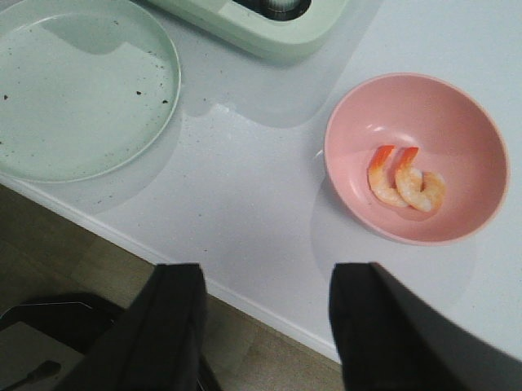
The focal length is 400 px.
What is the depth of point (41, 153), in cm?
33.3
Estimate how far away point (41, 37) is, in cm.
36.9
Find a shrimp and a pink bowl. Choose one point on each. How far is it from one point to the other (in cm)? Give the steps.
Shrimp: pixel (422, 189), depth ≈ 33.2 cm
Pink bowl: pixel (403, 110), depth ≈ 33.8 cm
Offset across the image ≈ 6.8 cm
Depth offset = 33.8 − 33.2 = 0.6 cm
Straight-line distance = √(offset across the image² + depth offset²) = √(6.8² + 0.6²) = 6.8 cm
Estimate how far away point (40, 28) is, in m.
0.371
